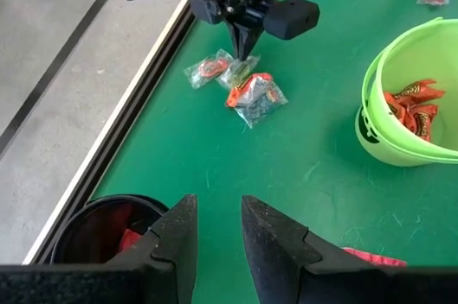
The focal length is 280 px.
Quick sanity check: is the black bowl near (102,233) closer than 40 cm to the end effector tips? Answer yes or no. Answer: yes
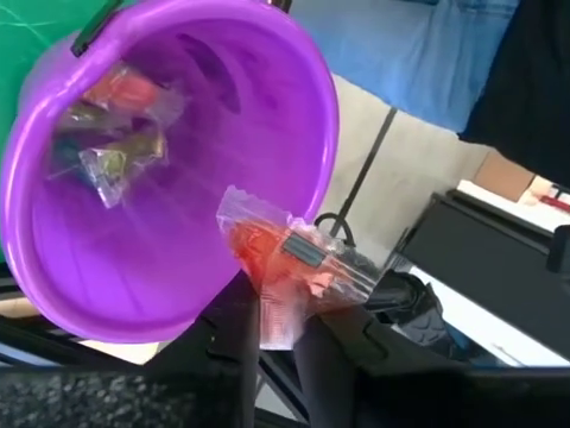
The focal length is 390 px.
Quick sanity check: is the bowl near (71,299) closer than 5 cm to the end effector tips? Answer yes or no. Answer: no
